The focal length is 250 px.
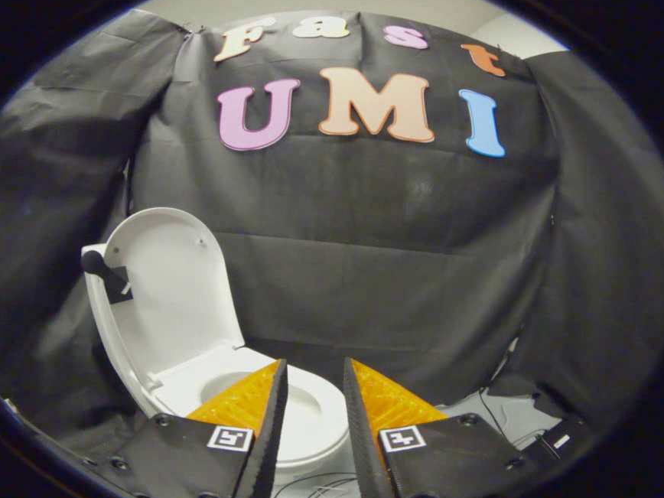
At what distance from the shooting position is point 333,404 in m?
0.393

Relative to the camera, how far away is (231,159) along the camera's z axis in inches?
28.40

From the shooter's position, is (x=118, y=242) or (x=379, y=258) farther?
(x=379, y=258)

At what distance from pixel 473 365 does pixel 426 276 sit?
47.6 centimetres

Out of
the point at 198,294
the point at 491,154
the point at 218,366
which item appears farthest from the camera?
the point at 491,154

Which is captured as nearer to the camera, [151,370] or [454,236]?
[151,370]

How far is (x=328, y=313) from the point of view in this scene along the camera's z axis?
2.539ft

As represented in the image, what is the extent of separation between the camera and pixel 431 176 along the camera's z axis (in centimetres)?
67.8

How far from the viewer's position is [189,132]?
27.71 inches

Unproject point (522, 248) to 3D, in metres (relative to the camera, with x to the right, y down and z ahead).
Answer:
(0.666, -0.020, 0.694)

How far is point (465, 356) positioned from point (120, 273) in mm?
1053

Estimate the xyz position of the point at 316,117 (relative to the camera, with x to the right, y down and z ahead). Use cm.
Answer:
(-4.3, -45.8, 65.9)

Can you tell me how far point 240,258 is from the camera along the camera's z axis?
77.1cm

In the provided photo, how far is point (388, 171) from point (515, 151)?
19.23 inches

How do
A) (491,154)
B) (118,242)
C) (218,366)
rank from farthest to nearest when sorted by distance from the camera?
(491,154)
(218,366)
(118,242)

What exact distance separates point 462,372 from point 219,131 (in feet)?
4.366

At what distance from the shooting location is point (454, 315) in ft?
2.427

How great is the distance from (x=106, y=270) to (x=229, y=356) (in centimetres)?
39.3

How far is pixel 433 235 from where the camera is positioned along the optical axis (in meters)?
0.720

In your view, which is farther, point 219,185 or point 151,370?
point 219,185

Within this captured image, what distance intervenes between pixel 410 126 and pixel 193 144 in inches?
28.18

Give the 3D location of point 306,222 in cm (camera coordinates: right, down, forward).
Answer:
(-7.6, -9.2, 74.3)

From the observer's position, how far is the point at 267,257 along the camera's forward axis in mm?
765
